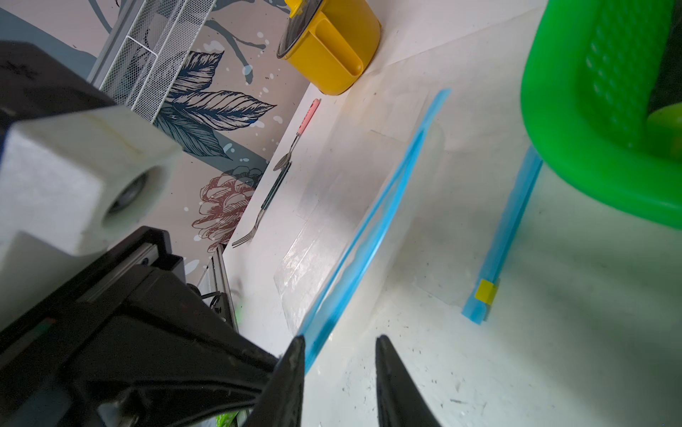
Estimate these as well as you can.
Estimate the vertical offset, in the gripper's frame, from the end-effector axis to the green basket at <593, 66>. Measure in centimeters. 9.4 up
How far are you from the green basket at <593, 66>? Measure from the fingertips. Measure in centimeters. 16.0
